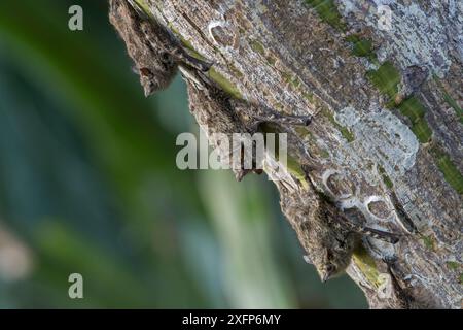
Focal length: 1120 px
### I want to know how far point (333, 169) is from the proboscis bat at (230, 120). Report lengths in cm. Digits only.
4.9

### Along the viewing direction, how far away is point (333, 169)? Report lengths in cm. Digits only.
46.1

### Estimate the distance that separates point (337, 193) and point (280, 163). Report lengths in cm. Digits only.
2.8

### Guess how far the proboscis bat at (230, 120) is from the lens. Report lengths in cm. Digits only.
47.3

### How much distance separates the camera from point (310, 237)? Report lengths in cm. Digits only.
49.7

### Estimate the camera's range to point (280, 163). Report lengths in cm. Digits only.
47.7

